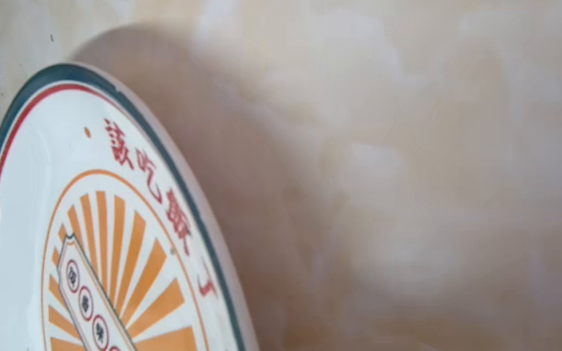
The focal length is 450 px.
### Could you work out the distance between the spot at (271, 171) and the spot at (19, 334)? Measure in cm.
Just about 15.3 centimeters.

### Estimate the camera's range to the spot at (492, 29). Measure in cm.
Roughly 7.6 centimeters.

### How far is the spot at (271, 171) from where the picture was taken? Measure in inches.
Roughly 4.2 inches.

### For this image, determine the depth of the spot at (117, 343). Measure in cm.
About 14.4 centimeters.

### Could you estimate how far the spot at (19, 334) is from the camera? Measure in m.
Roughly 0.189 meters.

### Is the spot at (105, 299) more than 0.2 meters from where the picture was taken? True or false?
False

